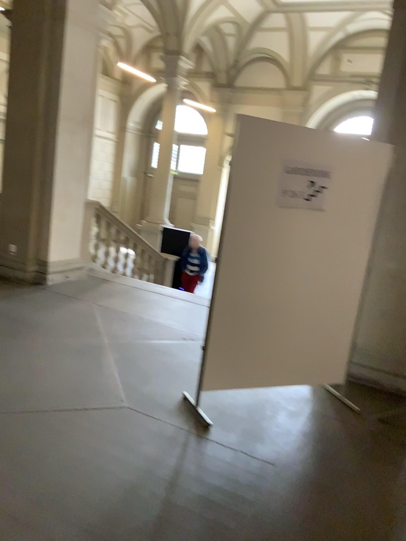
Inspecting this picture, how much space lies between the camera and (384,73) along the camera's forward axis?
12.6ft

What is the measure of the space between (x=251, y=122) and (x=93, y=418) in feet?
6.77

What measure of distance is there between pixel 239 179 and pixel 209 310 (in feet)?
2.79

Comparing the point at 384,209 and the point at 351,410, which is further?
the point at 384,209

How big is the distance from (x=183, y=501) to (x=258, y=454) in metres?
0.62

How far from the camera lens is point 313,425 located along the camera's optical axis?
10.1 feet

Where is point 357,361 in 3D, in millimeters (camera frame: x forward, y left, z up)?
(3941, -1339, -807)

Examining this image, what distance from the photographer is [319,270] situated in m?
3.16

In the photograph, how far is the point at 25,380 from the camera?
124 inches

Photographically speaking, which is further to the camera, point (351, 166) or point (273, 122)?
point (351, 166)

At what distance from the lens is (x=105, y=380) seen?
330 centimetres

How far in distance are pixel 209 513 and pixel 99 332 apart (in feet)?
8.06

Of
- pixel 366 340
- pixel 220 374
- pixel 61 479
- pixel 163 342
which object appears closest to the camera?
pixel 61 479

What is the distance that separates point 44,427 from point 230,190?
5.88 ft

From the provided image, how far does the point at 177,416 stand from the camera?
2.93 m

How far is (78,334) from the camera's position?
4152 mm

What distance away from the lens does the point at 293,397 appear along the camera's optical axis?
3420 millimetres

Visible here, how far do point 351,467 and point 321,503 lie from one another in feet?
1.45

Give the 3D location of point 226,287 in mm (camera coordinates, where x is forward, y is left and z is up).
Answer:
(2912, -144, -119)

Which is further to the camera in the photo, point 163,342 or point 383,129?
point 163,342

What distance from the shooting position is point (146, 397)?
10.3 ft

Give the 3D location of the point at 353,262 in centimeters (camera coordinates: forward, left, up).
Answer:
(324, -107, 5)

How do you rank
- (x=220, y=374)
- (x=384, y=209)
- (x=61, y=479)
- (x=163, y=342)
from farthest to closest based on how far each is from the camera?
(x=163, y=342), (x=384, y=209), (x=220, y=374), (x=61, y=479)
